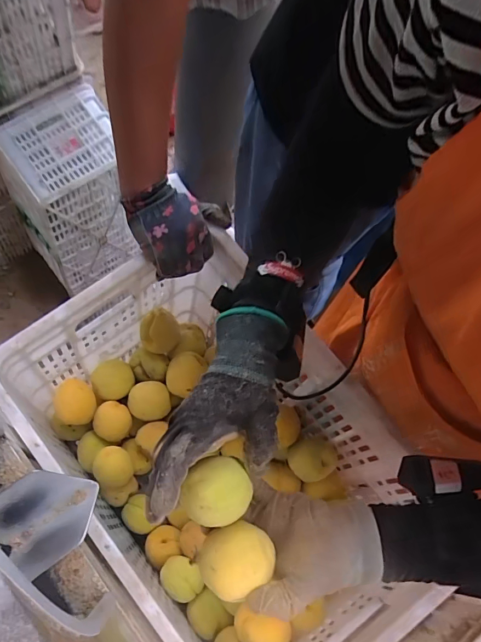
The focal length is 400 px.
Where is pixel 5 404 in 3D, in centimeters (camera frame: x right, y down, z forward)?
(-27.2, 9.6, 42.0)

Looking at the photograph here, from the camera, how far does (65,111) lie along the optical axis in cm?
141.8

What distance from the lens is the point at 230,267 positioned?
0.62m

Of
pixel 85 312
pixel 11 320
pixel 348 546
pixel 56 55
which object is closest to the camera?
pixel 348 546

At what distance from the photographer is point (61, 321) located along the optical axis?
1.615 feet

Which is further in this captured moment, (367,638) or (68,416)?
(68,416)

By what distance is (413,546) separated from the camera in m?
0.34

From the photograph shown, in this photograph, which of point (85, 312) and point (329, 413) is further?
point (329, 413)

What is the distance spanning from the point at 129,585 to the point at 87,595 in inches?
2.86

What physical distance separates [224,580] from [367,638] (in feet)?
0.75

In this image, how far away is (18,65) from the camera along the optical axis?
4.350 ft

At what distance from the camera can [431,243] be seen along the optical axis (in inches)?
12.70

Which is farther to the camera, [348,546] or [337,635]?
[337,635]

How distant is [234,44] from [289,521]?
1.36 meters

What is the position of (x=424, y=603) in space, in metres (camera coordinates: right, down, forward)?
(0.198, 0.306, 0.409)

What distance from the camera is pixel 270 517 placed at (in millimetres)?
354

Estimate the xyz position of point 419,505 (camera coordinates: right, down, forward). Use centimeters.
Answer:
(15.3, 16.5, 35.3)

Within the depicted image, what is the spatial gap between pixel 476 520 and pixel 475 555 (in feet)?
0.09

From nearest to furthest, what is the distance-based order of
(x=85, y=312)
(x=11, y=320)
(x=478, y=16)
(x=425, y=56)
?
(x=478, y=16) → (x=425, y=56) → (x=85, y=312) → (x=11, y=320)

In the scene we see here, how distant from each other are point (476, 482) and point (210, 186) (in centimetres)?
170.2

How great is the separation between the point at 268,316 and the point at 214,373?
0.07 m

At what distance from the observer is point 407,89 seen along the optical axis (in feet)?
1.08

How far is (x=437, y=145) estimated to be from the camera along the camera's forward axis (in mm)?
307
